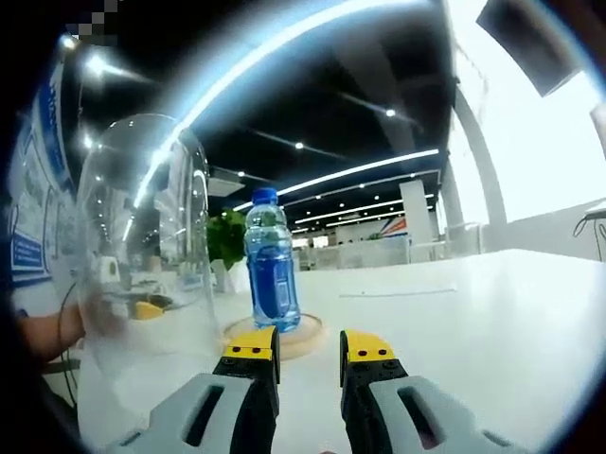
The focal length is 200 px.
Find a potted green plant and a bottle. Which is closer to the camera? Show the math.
Potted green plant: at (225, 229), depth: about 63.8 cm
Bottle: at (268, 240), depth: about 25.7 cm
Depths: 25.7 < 63.8
Closer: bottle
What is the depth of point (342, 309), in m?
0.387
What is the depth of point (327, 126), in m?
2.932
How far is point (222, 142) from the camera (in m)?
2.868
